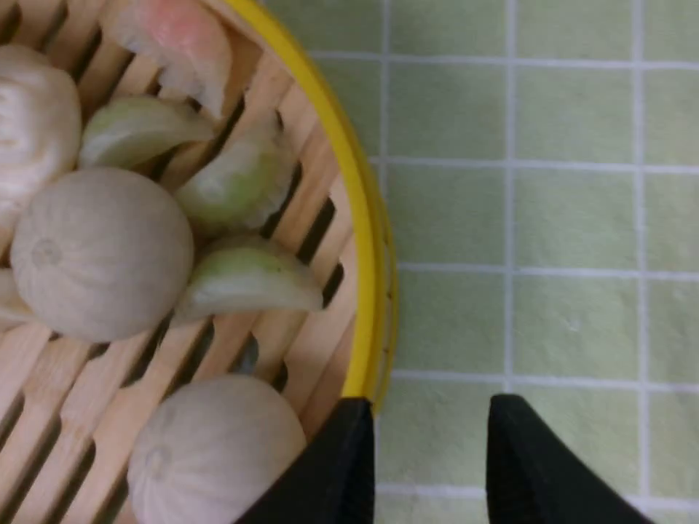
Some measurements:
Estimate the distance that separates point 533,369 and point 362,164. (in centimeters) Reply in plain English.
The actual distance between point 533,369 and point 362,164 is close to 10.0cm.
So which is further, point 563,244 or point 164,249? Reply in plain English.
When point 563,244 and point 164,249 are compared by camera distance, the farther is point 563,244.
What is the distance between the camera and point 362,164 (centimeters)? Reply in plain English.
The distance from the camera to point 362,164 is 19.2cm.
Guess how far point 392,355 is from the lens. (in centimeters) Reply in plain English.
From the look of it, point 392,355 is 23.0cm from the camera.
Point 533,369 — depth (centimeters)? Reply in plain English.
From the lens, point 533,369 is about 23.3cm away.
What distance separates point 498,50 from the camera (centimeters)? Reply in plain English.
The camera depth at point 498,50 is 24.7cm.
What depth does the camera see point 250,60 at (centimeters)? Reply in plain English.
Point 250,60 appears at a camera distance of 22.8cm.
